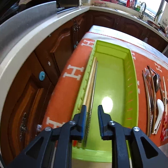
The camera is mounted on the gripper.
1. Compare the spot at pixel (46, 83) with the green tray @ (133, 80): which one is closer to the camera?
The green tray @ (133, 80) sits closer.
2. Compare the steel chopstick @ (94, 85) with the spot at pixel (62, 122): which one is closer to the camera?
The spot at pixel (62, 122) sits closer.
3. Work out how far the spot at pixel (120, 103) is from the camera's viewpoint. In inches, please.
Roughly 6.7 inches from the viewpoint.
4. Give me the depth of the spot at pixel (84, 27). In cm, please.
Looks like 68.7 centimetres.
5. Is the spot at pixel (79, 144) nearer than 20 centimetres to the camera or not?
yes
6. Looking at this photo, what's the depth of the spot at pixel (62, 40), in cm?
Estimated at 37.9 centimetres.
